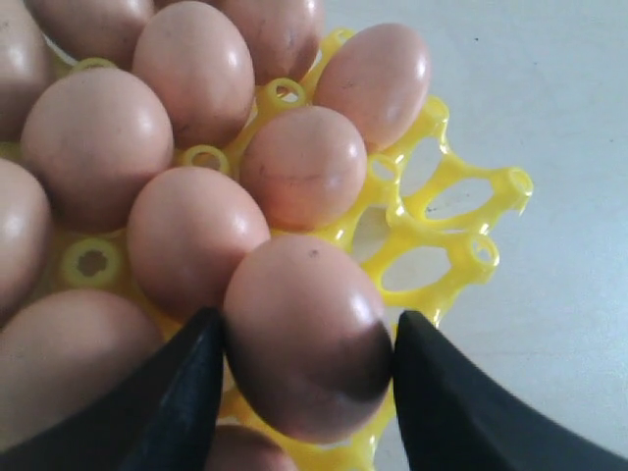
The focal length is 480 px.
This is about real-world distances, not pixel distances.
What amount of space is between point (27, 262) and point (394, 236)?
12.4cm

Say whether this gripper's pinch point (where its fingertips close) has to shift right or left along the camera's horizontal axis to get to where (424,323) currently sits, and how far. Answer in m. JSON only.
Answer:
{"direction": "right", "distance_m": 0.024}

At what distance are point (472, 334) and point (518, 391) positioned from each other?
0.104ft

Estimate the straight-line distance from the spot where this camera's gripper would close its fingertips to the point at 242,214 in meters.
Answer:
0.040

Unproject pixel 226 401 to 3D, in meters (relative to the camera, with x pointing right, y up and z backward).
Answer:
(-0.014, -0.030, -0.077)

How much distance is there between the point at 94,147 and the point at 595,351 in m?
0.243

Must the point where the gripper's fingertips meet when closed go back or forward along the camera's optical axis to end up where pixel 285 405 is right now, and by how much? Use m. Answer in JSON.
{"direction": "back", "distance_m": 0.020}

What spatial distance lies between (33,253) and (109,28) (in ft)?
0.275

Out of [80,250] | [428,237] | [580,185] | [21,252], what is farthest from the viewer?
[580,185]

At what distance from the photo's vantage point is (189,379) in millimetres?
85

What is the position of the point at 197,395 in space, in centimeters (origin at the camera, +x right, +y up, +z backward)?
(-1.9, -2.9, -7.9)

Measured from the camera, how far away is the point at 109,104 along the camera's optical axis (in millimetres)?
137

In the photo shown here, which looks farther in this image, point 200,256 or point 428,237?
point 428,237

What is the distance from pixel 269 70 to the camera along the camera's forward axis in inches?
7.54

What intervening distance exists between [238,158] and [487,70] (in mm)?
204

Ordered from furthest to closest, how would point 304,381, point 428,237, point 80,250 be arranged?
point 428,237, point 80,250, point 304,381

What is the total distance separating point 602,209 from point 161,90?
10.13 inches

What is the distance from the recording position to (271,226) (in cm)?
17.0

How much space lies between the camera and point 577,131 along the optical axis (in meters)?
0.309

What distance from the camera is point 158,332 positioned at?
0.126m

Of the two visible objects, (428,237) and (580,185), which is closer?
(428,237)

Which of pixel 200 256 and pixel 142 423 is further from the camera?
pixel 200 256

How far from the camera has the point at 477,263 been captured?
174 millimetres

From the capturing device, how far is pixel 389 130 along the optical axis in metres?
0.181

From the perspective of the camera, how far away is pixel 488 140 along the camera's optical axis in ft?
0.922

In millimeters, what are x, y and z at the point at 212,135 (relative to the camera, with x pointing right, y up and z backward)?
(-35, 28, -171)

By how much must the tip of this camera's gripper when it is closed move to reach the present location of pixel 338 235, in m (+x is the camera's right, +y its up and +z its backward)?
(0.010, 0.025, -0.059)
